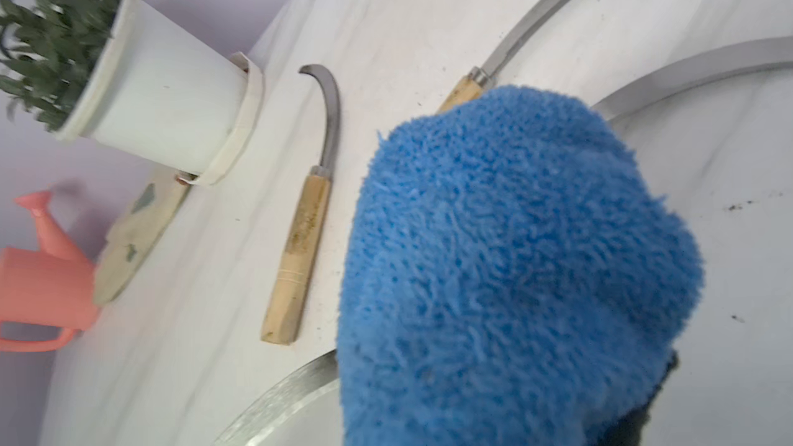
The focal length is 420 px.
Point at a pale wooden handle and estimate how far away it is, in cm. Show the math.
Position in the image: (285, 309)
Edges: (276, 343), (320, 176)
Apparent size = sqrt((320 - 276)^2 + (343 - 176)^2) = 173 px
Real size: about 12.6 cm
Distance = focal length * real size / apparent size = 420 * 12.6 / 173 = 30.6 cm
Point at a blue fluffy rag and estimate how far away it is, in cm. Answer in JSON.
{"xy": [579, 251], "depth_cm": 6.5}
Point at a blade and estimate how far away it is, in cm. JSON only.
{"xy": [761, 54], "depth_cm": 18.2}
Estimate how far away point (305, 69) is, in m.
0.443
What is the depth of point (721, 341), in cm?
16.3
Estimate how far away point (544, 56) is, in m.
0.257
